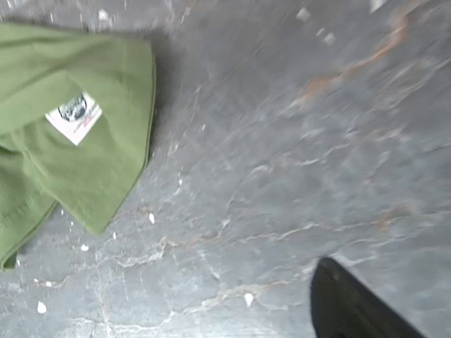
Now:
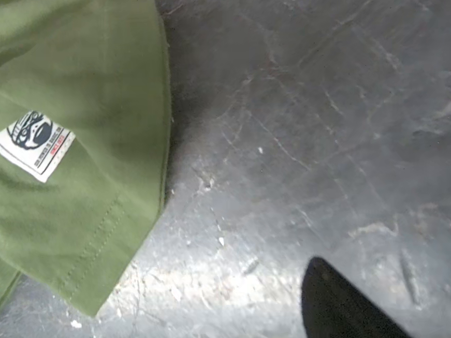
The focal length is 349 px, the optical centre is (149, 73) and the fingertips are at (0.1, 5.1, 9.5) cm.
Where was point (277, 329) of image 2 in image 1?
[210, 233]
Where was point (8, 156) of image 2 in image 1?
[57, 126]
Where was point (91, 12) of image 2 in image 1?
[116, 45]
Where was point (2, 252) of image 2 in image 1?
[46, 187]
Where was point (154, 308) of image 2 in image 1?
[137, 230]
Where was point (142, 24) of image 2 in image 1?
[144, 53]
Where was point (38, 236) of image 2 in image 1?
[69, 177]
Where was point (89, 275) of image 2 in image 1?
[98, 206]
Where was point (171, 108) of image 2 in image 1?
[154, 104]
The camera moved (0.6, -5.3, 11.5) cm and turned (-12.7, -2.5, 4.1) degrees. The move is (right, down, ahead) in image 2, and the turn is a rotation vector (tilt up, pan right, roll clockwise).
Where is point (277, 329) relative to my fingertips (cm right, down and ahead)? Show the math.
Match in image 1: (210, 233)
Lens distortion: small
Corrected for the turn = (210, 233) rotated by (12.7, 2.5, -4.1) degrees = (229, 143)
Parallax in y = 143 − 329 = -186 px
Pixels from centre = 143 − 73 = 70 px
Depth = (focal length × move down − pixels from centre × move ahead) / parallax = (349 × (-5.3) − 70 × 11.5) / (-186) = (-1849.7 − 805) / (-186) = -2654.7 / (-186) = 14.3 cm
Right of the camera ≈ 5.3 cm
Down from the camera ≈ 9.8 cm
From the fingertips = (right, down, depth) − fingertips = (5.3, 9.8, 14.3) − (0.1, 5.1, 9.5) = (5.2, 4.7, 4.8) cm
Would closing now pinch that exact spot? no
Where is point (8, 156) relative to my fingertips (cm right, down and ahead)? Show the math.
Match in image 1: (57, 126)
Lens distortion: small
Corrected for the turn = (57, 126) rotated by (12.7, 2.5, -4.1) degrees = (75, 54)
Parallax in y = 54 − 156 = -102 px
Pixels from centre = 54 − 73 = -19 px
Depth = (focal length × move down − pixels from centre × move ahead) / parallax = (349 × (-5.3) − (-19) × 11.5) / (-102) = (-1849.7 − (-218.5)) / (-102) = -1631.2 / (-102) = 16.0 cm
Right of the camera ≈ -6.5 cm
Down from the camera ≈ 3.5 cm
From the fingertips = (right, down, depth) − fingertips = (-6.5, 3.5, 16.0) − (0.1, 5.1, 9.5) = (-6.6, -1.6, 6.5) cm
Would closing now pinch that exact spot? no
